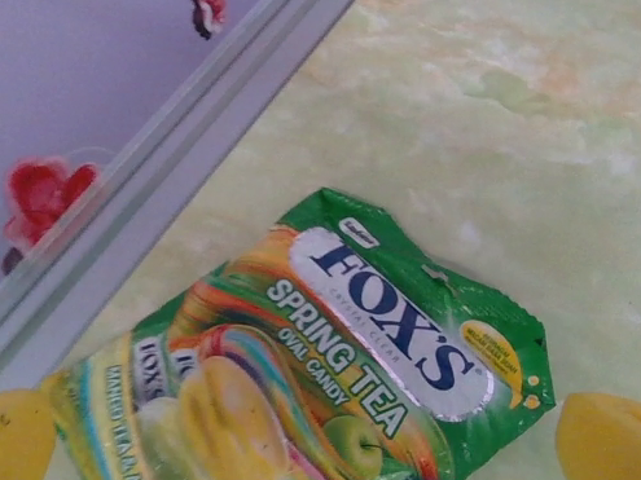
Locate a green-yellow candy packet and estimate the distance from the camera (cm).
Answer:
(402, 318), 20.1 cm

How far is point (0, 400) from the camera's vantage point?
81 millimetres

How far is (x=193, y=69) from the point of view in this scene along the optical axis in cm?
36.5

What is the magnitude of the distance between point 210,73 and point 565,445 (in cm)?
31.8

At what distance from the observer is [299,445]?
0.178 meters

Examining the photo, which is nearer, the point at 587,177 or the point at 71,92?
the point at 587,177

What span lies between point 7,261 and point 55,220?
0.118 ft

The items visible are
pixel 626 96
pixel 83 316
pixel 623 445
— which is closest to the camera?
pixel 623 445

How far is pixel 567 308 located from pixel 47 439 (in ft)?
0.667

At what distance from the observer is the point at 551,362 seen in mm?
211

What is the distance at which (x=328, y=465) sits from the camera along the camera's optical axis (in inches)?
6.93

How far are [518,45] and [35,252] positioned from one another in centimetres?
30.9

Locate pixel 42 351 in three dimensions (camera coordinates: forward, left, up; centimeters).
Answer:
(23.4, 13.1, -5.3)

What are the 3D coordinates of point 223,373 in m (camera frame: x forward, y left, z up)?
(0.190, 0.037, -0.050)

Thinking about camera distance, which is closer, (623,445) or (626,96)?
(623,445)

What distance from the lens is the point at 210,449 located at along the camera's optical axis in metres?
0.178

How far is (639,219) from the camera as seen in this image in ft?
0.792

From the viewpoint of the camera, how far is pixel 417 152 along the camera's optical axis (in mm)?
269
